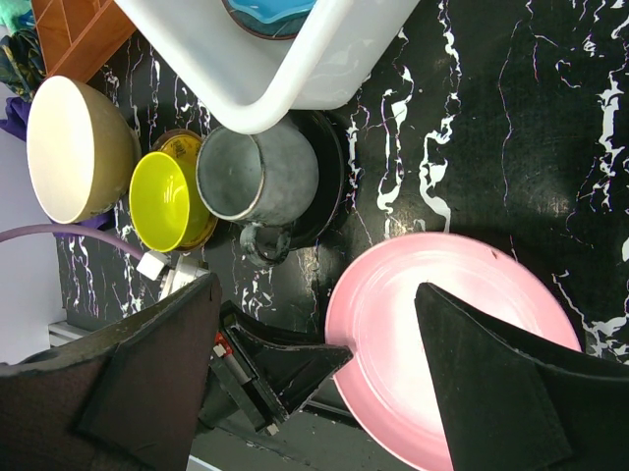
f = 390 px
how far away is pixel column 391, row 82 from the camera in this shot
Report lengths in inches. 12.9 in, roughly.
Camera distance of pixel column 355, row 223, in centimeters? Looks like 35.9 cm.
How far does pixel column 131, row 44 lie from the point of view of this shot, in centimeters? Around 52.5 cm.
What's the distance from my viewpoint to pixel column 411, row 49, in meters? About 0.314 m from the camera.
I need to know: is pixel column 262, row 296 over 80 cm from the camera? no
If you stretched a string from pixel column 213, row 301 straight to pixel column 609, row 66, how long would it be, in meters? I'd say 0.282 m.
